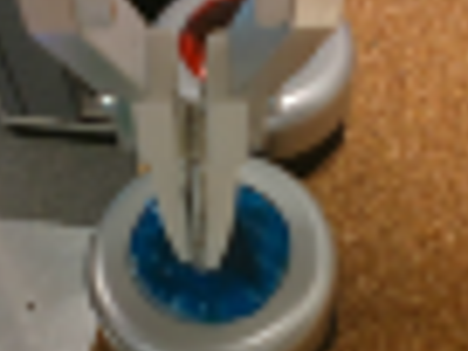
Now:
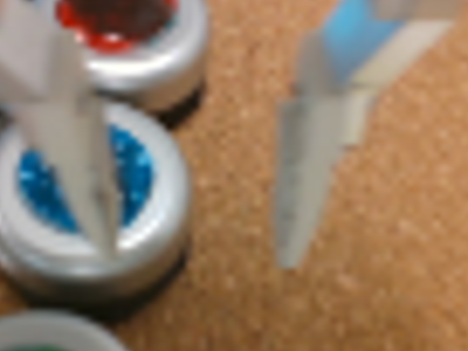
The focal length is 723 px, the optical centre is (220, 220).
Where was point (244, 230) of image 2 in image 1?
[402, 297]
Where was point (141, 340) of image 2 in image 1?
out of view
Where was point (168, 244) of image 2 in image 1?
[314, 325]
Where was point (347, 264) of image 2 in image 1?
out of view
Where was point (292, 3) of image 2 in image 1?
[444, 17]
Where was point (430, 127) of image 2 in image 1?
out of view
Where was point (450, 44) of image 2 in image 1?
out of view
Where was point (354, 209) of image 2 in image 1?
out of view
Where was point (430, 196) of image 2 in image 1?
out of view
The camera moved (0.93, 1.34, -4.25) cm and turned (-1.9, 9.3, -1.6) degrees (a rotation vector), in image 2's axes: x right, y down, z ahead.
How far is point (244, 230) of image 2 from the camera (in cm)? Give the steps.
Same point in image 1: (402, 297)
Lens distortion: small
With the camera's turn undone = (402, 297) rotated by (1.9, -9.3, 1.6) degrees = (279, 274)
Disparity in y = 274 - 230 = 44 px
Pixels from centre = 274 - 220 = 54 px
Depth = (focal length × move down - pixels from centre × move ahead) / disparity = (723 × 1.34 - 54 × (-4.25)) / 44 = (968.82 - (-229.5)) / 44 = 1198.32 / 44 = 27.2 cm
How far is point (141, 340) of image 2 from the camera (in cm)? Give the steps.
Same point in image 1: out of view, so can't triangulate
Depth by eye ≈ 24.5 cm
